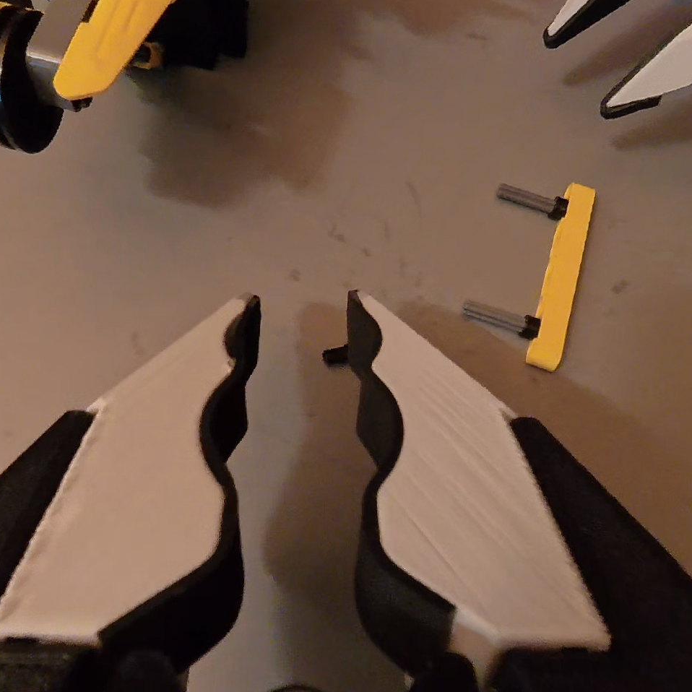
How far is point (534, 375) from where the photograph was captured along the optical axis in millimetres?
184

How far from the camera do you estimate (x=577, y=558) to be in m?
0.073

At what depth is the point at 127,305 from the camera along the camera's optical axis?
0.575 feet

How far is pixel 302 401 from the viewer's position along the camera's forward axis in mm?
171

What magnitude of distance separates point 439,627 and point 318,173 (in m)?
0.168

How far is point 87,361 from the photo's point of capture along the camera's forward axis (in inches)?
6.57

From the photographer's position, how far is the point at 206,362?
10.5 cm

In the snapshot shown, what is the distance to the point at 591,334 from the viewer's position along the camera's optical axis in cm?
19.3

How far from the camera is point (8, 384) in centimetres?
16.1

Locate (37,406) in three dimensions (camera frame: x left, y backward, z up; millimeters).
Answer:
(89, -159, -17)

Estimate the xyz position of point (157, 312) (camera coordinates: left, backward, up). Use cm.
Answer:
(5.9, -17.6, 1.0)

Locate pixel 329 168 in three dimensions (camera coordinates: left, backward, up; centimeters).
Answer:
(0.7, -20.6, 6.2)

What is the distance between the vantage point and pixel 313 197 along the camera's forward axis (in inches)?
7.89
